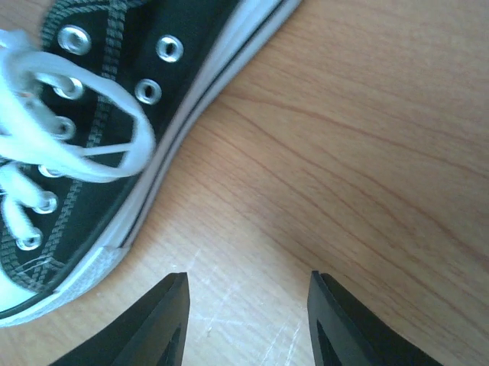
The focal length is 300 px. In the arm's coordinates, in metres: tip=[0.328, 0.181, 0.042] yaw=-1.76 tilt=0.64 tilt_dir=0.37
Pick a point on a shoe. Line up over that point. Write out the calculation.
Shoe: at (101, 107)
Going straight down, the gripper lands at: (277, 268)
Error right in the picture ≈ -0.060 m
Error up in the picture ≈ 0.064 m
Picture right, in the arm's axes = (cos(yaw), sin(yaw)) = (cos(-1.76), sin(-1.76)) = (-0.188, -0.982)
Picture up, in the arm's axes = (-sin(yaw), cos(yaw)) = (0.982, -0.188)
Move = error right * picture right + error up * picture up = -0.060 * (-0.188, -0.982) + 0.064 * (0.982, -0.188) = (0.074, 0.047) m
Target = tip + move = (0.328, 0.181) + (0.074, 0.047) = (0.402, 0.228) m
Distance to move = sqrt(0.074^2 + 0.047^2) = 0.088 m
Lined up before the move (within 0.02 m)? 0.088 >= 0.02, so no
